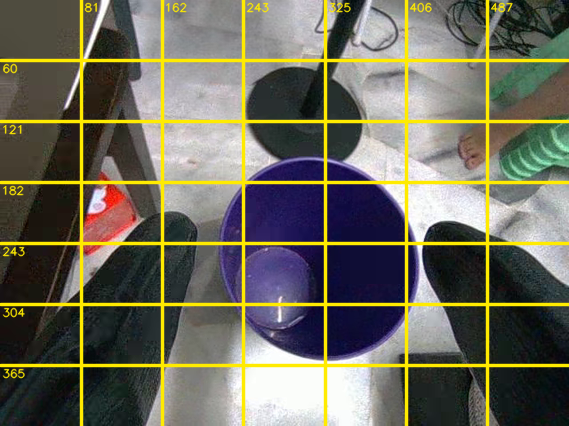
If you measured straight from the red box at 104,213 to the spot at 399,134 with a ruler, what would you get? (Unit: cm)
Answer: 72.3
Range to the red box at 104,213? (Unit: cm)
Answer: 61.1
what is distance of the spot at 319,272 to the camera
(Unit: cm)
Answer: 73.5
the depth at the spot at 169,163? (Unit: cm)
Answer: 77.9
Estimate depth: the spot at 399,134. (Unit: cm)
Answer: 95.2
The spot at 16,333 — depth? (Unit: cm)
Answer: 24.9
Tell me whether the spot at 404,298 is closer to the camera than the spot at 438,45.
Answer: yes
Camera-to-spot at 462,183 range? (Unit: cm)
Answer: 95.0
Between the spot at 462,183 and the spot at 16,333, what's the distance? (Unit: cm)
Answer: 96.7
